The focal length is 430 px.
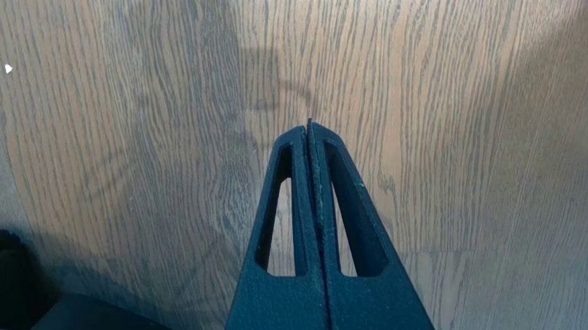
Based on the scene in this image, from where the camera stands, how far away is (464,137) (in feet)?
1.45

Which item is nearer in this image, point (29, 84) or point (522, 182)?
point (29, 84)

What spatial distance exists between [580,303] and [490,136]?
260 mm

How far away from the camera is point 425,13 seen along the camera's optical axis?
390 mm

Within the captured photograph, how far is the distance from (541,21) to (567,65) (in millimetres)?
51

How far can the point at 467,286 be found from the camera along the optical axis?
0.52m

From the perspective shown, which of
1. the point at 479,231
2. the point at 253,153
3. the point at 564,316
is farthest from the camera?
the point at 564,316

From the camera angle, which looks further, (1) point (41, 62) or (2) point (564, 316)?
(2) point (564, 316)

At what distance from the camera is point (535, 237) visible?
0.49 metres

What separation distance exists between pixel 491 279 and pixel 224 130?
0.35 meters

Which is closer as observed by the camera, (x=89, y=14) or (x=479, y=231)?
(x=89, y=14)

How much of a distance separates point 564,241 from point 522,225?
0.06 metres

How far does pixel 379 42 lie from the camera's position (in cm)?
40.0

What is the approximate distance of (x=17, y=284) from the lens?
0.46m

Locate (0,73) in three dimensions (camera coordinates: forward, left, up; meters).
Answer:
(0.394, 0.283, 0.088)

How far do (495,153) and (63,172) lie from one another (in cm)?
44.9

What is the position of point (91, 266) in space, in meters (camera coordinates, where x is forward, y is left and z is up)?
(0.497, 0.241, -0.119)

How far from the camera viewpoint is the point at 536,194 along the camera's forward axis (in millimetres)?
470

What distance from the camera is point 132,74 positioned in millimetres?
401

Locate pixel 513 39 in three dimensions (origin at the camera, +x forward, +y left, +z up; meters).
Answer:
(0.403, -0.200, 0.116)

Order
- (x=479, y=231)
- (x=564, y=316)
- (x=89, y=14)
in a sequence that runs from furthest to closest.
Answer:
1. (x=564, y=316)
2. (x=479, y=231)
3. (x=89, y=14)

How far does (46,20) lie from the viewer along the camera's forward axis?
0.38m

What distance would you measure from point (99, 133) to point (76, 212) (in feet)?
0.34
